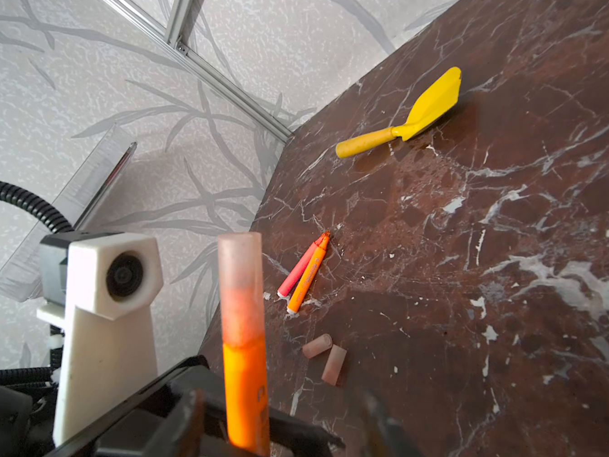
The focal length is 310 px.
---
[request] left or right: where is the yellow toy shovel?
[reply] right
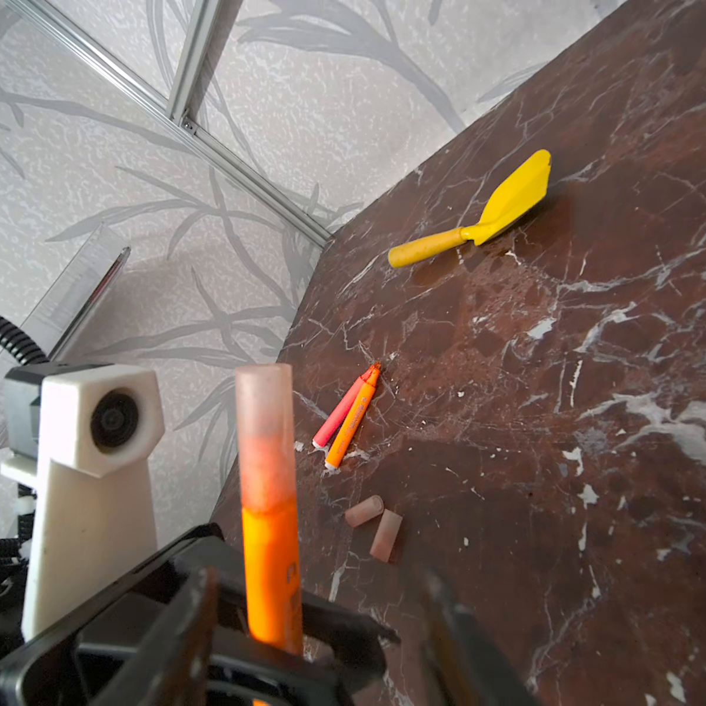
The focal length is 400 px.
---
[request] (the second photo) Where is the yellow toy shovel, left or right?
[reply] right
